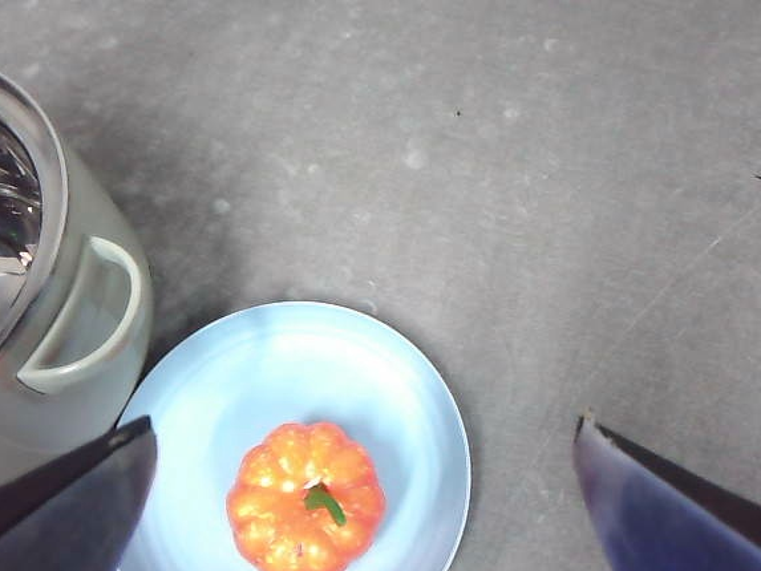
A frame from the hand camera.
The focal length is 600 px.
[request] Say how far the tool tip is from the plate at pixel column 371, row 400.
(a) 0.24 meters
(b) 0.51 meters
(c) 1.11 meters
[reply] (a) 0.24 meters
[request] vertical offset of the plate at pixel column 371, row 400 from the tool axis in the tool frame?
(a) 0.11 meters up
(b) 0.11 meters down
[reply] (b) 0.11 meters down
